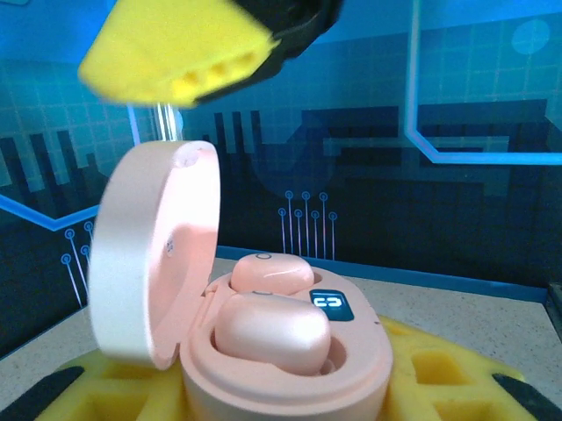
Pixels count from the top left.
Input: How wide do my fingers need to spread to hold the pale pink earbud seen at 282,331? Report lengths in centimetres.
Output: 1.2 centimetres
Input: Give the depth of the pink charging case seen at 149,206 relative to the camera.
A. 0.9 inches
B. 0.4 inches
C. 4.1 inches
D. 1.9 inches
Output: D. 1.9 inches
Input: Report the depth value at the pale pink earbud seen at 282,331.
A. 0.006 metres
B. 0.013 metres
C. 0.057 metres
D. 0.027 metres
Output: C. 0.057 metres
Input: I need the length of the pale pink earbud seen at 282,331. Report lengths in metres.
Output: 0.020 metres
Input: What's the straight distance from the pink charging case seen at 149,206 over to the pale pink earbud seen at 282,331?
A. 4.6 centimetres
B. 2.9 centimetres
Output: B. 2.9 centimetres
